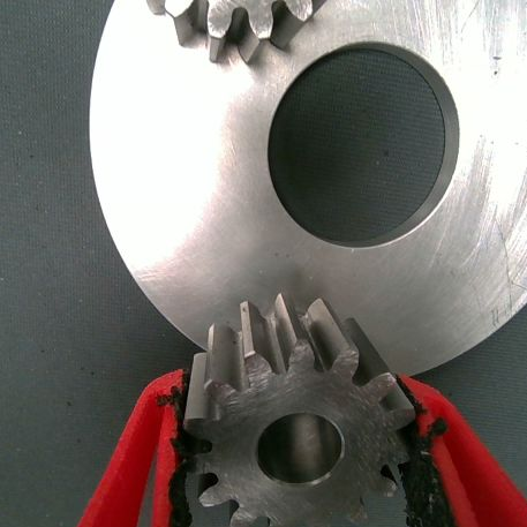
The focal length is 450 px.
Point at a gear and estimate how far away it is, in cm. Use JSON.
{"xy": [298, 404], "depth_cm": 7.8}
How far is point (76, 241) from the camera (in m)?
0.120
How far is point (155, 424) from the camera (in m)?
0.078
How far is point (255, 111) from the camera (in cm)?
10.8
